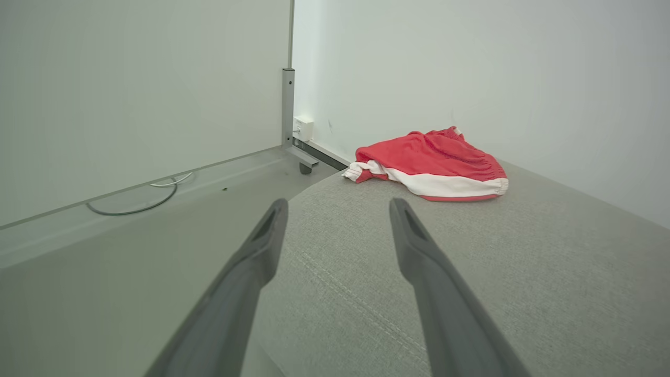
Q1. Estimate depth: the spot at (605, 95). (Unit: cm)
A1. approximately 50.6 cm

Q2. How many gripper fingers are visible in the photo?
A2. Two fingers

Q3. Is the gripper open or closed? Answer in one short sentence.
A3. The gripper is open.

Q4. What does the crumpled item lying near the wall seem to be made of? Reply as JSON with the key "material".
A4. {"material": "fabric"}

